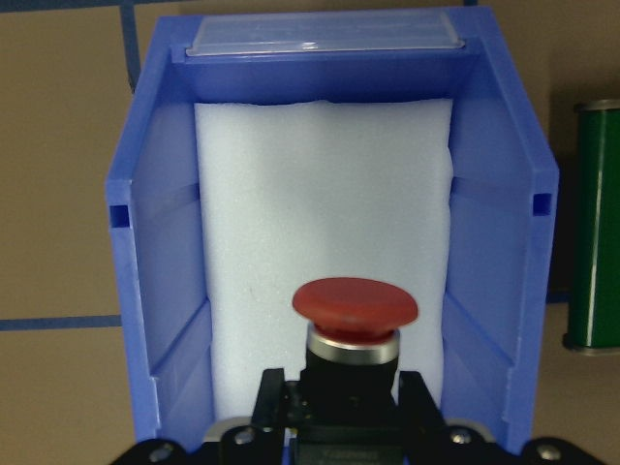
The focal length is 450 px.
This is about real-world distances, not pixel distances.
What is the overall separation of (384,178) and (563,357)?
218 millimetres

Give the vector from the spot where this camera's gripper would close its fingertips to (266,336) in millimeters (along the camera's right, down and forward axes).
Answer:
(-46, 17, 169)

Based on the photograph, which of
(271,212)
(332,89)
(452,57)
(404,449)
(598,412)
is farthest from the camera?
(598,412)

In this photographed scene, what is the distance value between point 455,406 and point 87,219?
11.82 inches

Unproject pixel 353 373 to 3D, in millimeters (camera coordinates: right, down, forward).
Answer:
(12, 42, 136)

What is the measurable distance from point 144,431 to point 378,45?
9.60 inches

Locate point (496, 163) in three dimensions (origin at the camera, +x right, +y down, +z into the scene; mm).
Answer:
(97, -38, 237)

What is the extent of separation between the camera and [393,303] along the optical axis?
0.142m

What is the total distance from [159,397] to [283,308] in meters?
0.116

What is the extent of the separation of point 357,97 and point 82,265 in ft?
0.801

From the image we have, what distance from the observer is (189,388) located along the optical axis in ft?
0.914

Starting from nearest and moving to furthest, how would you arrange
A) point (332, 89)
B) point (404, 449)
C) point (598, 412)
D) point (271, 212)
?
1. point (404, 449)
2. point (332, 89)
3. point (271, 212)
4. point (598, 412)

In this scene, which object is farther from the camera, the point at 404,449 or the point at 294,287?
the point at 294,287

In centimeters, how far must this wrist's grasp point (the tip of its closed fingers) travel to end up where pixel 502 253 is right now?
12.2

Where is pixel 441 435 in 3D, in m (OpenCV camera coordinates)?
(0.032, 0.050, 0.112)

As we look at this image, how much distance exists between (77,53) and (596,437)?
1.690 feet

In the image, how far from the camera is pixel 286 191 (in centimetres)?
30.8

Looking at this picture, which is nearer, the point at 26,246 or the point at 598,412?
the point at 26,246

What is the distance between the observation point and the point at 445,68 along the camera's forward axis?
0.882ft

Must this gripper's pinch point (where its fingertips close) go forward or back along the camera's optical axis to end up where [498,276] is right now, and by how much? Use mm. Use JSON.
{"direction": "forward", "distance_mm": 77}

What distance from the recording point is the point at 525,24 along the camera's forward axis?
317mm

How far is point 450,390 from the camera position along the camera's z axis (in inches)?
12.50

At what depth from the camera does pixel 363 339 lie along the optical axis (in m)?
0.136

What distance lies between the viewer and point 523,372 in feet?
0.719

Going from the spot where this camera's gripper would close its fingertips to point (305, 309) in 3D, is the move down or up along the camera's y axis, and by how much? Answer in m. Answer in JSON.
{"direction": "up", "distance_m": 0.033}

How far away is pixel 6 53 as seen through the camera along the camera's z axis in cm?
31.9

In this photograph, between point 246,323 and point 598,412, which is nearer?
point 246,323
